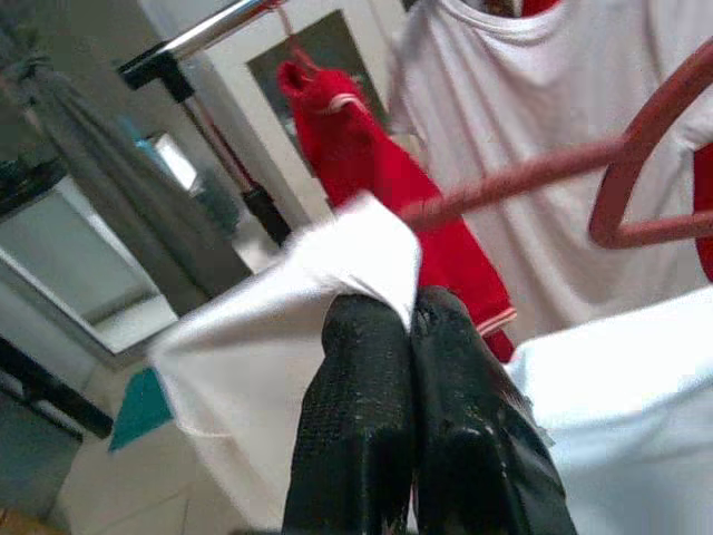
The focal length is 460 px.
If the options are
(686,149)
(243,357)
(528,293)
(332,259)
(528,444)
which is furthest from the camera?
(528,293)

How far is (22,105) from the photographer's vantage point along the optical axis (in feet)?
3.739

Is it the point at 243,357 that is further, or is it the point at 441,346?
the point at 243,357

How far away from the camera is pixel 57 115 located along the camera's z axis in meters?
1.140

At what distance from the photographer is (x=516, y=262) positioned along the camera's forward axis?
28.14 inches

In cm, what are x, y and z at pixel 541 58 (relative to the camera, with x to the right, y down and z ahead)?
(20.6, -24.0, 50.6)

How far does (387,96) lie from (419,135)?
0.230 feet

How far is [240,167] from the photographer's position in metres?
0.502

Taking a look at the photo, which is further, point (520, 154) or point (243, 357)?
point (520, 154)

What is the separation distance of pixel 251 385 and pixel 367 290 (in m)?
0.062

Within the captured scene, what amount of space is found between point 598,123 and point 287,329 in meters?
0.551

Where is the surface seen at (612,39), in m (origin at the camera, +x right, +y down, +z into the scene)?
(0.266, -0.243, 0.470)

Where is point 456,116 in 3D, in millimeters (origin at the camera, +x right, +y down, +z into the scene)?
(125, -200, 587)

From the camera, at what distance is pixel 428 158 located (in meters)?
0.653

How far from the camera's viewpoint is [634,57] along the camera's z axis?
471 millimetres

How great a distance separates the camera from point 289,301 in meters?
0.100

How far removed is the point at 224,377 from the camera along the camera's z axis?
126mm

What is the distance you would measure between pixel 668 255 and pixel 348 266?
28.05 inches

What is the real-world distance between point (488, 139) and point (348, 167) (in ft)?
0.688

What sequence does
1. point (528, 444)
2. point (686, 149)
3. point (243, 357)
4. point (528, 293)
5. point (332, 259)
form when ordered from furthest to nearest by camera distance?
point (528, 293)
point (686, 149)
point (243, 357)
point (332, 259)
point (528, 444)

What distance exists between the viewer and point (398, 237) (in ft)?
0.300

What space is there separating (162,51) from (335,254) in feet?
1.425

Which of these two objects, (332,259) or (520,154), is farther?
(520,154)
